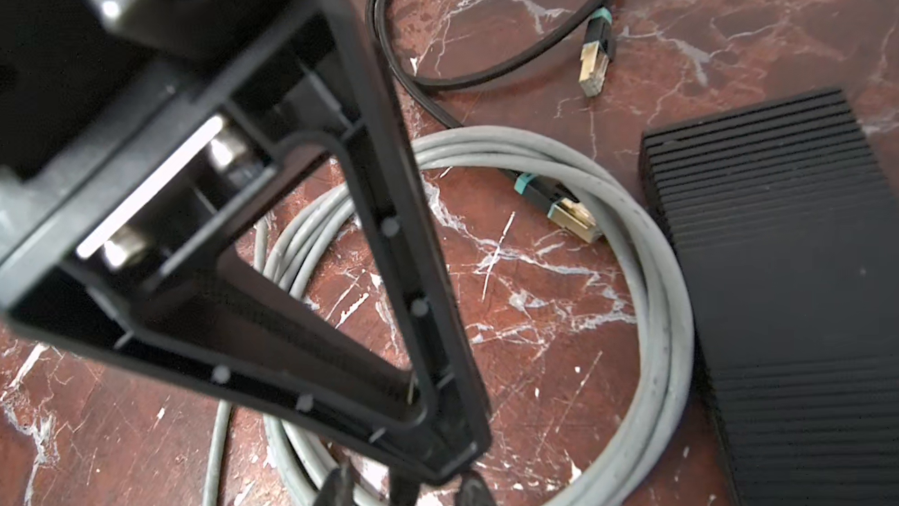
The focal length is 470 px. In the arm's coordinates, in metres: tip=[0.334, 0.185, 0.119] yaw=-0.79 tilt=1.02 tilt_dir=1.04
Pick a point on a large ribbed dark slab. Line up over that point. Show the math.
Large ribbed dark slab: pixel (877, 456)
Where the gripper would land: (502, 491)
Gap right in the picture ≈ 0.110 m
Gap up in the picture ≈ 0.007 m
Picture right, in the arm's axes = (cos(yaw), sin(yaw)) = (cos(-0.79), sin(-0.79)) = (0.704, -0.710)
Picture up, in the arm's axes = (-sin(yaw), cos(yaw)) = (0.710, 0.704)
Move = gap right × picture right + gap up × picture up = 0.110 × (0.704, -0.710) + 0.007 × (0.710, 0.704) = (0.082, -0.073) m
Goal = tip + move = (0.334, 0.185) + (0.082, -0.073) = (0.416, 0.112) m
Length of the move = √(0.082² + (-0.073)²) = 0.110 m
Lined up before the move (within 0.02 m)? 0.110 ≥ 0.02, so no
